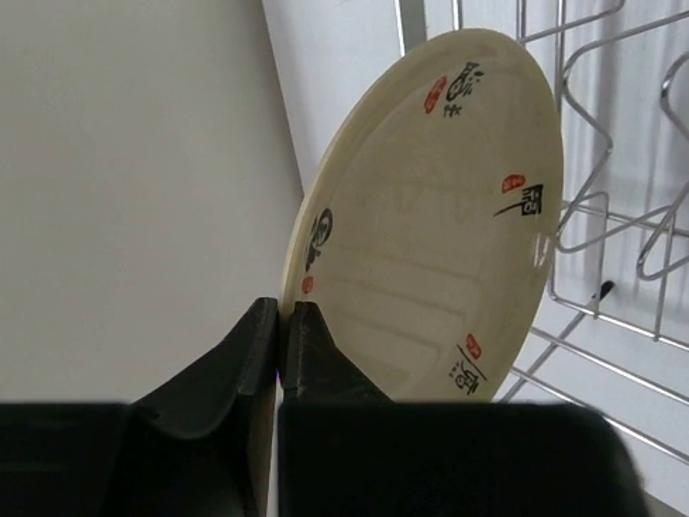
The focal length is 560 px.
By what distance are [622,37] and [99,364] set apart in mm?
429

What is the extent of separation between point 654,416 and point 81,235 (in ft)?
1.348

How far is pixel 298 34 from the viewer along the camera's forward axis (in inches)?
17.08

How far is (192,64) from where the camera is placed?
43.3 centimetres

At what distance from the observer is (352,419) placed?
0.034m

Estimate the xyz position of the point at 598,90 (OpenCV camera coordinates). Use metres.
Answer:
(0.123, -0.082, 0.276)

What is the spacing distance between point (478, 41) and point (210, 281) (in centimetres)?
38.8

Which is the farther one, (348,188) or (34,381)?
(34,381)

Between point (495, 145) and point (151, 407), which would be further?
point (495, 145)

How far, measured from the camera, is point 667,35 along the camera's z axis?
0.797 feet

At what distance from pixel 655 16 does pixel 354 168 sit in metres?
0.175

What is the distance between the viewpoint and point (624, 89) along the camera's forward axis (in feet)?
0.873

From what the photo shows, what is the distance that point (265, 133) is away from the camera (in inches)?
19.60

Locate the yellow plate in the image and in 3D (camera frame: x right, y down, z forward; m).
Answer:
(430,220), at (0.028, -0.013, 0.187)

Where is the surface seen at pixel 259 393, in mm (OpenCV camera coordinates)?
(-13, 21, 84)

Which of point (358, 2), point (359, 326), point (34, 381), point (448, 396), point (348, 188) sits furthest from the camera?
point (34, 381)

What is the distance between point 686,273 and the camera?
29.0 cm

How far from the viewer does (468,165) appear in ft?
0.620
